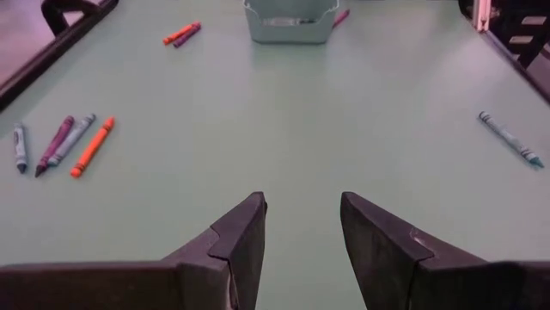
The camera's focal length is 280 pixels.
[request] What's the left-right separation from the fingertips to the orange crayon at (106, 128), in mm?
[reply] left 208
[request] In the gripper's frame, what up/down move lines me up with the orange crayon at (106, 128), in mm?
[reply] down 22
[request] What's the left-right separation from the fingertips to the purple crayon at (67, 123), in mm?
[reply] left 254
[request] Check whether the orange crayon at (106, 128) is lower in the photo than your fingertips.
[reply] no
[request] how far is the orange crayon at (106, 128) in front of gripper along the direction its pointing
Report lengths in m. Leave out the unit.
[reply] 0.213
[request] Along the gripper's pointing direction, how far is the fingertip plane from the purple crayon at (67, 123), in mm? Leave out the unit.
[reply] 216
